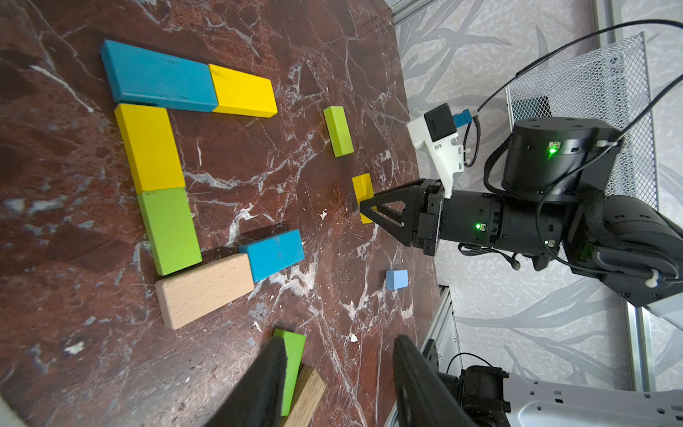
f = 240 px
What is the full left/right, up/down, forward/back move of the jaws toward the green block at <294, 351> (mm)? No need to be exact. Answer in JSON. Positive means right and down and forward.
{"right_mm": -42, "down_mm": 118, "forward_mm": 80}
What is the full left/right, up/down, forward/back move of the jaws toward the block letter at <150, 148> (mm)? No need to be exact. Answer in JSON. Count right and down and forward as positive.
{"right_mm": -119, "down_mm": -54, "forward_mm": 89}
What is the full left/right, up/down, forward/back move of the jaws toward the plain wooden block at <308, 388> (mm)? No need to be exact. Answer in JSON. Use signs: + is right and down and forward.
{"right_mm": -30, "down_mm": 157, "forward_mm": 71}
